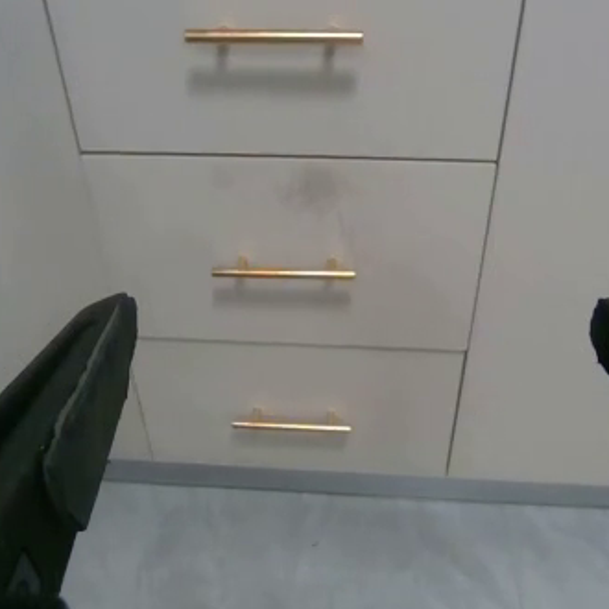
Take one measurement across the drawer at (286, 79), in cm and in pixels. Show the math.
Real span ~ 39.2 cm
Endpoints: (65, 79), (508, 79)
Span in the image = 508 - 65 = 443 px
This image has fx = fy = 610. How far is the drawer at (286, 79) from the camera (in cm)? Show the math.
Distance from the camera = focal length * real span / span in the image = 610 * 39.2 / 443 = 54.0 cm
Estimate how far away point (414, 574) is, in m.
0.77
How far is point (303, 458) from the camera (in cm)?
85.3
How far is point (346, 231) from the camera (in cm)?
61.9
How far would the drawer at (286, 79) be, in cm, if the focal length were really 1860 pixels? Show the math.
Distance from the camera = focal length * real span / span in the image = 1860 * 39.2 / 443 = 164.6 cm
